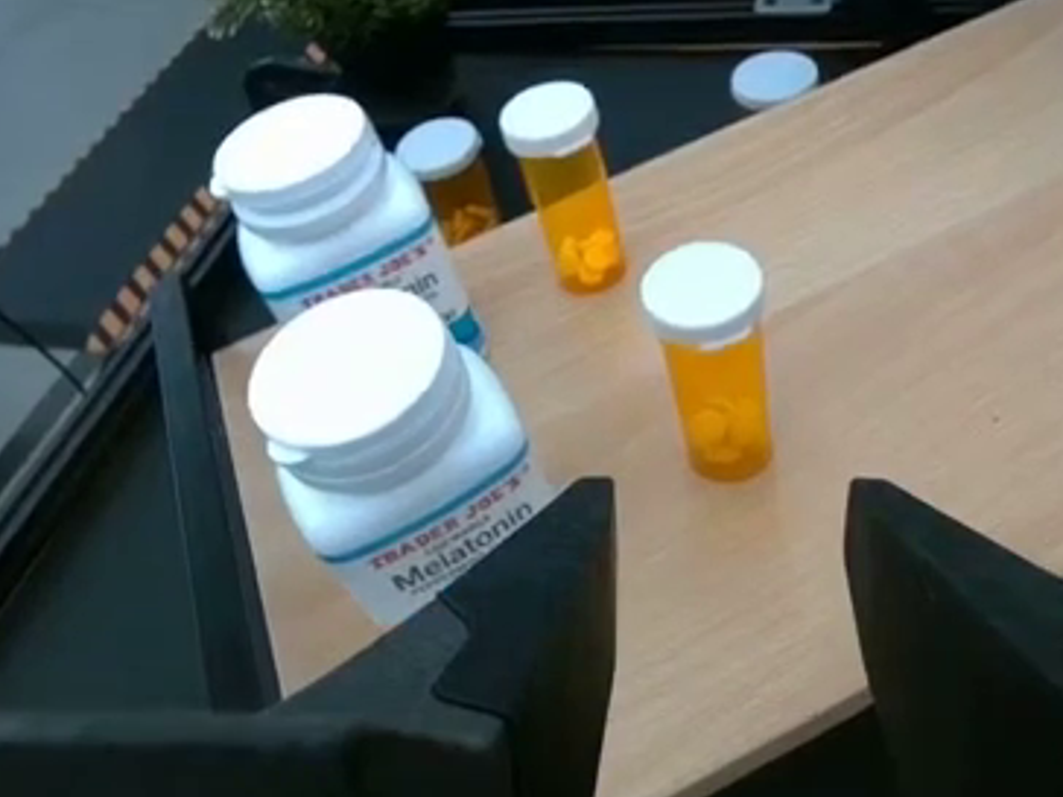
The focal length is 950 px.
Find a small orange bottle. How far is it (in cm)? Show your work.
Pixel: (699, 287)
Opposite edges: (668, 364), (764, 359)
Apparent size = sqrt((764 - 668)^2 + (364 - 359)^2) = 96 px
Real size: about 2.2 cm
Depth = focal length * real size / apparent size = 950 * 2.2 / 96 = 21.8 cm
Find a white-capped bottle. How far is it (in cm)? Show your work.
Pixel: (334, 237)
Opposite edges: (256, 285), (428, 205)
Apparent size = sqrt((428 - 256)^2 + (285 - 205)^2) = 190 px
Real size: about 4.7 cm
Depth = focal length * real size / apparent size = 950 * 4.7 / 190 = 23.5 cm
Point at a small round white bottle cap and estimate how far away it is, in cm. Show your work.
Pixel: (550, 112)
Opposite edges: (500, 119), (597, 119)
Apparent size = 597 - 500 = 97 px
Real size: about 2.7 cm
Depth = focal length * real size / apparent size = 950 * 2.7 / 97 = 26.4 cm
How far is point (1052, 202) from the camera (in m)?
0.290
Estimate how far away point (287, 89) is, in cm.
64.6
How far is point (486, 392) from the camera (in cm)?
19.1
